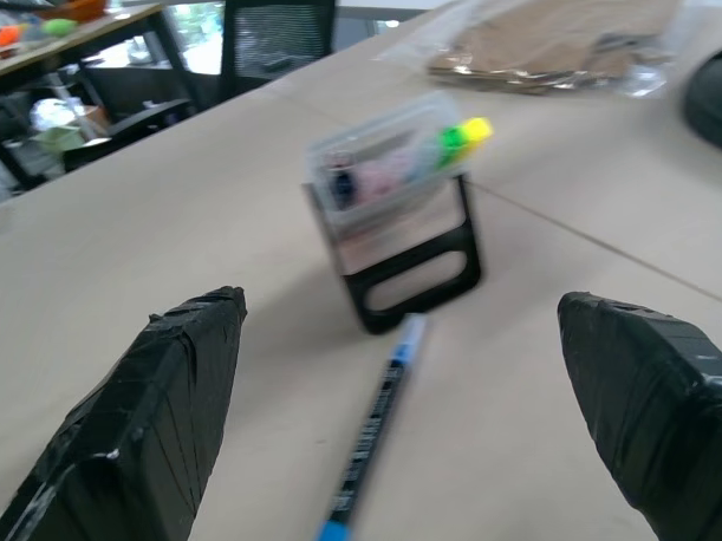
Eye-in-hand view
The spot at (461,323) is at a depth of 24 centimetres.
Of the spot at (322,197) and the spot at (576,332), nearest the camera position is the spot at (576,332).
In this image, the depth of the spot at (189,465) is roughly 7 centimetres.
The distance of the spot at (461,323) from the spot at (189,465) is about 19 centimetres.
The spot at (379,168) appears at a camera distance of 20 centimetres.
From the viewpoint of this photo, the spot at (589,330) is 9 centimetres away.
The estimated depth of the spot at (587,26) from the camera is 40 centimetres.
